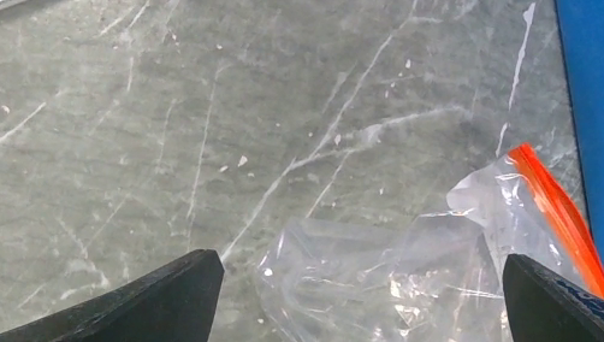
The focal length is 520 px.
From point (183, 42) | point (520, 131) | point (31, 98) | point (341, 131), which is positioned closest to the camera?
point (31, 98)

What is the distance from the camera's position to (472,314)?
38.8cm

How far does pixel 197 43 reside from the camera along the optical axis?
335 mm

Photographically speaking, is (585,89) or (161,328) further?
(585,89)

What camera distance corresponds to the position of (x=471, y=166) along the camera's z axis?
399 mm

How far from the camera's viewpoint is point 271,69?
34.9 cm

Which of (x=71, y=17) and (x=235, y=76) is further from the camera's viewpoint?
(x=235, y=76)

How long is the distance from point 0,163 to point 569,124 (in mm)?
421

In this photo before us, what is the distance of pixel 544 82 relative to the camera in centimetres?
43.1

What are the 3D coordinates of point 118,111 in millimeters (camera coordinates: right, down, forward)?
(-103, -33, 317)

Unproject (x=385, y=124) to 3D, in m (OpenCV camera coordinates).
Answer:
(0.061, -0.033, 0.375)

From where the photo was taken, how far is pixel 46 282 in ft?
0.979

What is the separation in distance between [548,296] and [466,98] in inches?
12.56

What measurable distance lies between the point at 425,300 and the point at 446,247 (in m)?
0.044

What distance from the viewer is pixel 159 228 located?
1.048ft

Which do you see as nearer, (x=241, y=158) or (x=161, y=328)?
(x=161, y=328)

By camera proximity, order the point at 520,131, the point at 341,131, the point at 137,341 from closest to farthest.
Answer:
1. the point at 137,341
2. the point at 341,131
3. the point at 520,131

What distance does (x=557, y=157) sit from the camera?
16.93 inches

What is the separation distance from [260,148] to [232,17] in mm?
84

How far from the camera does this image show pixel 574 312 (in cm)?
9.0

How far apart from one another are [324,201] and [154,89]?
125mm

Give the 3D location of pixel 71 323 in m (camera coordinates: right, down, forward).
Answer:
(-0.040, 0.027, 0.097)

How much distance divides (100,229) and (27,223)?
0.115 feet
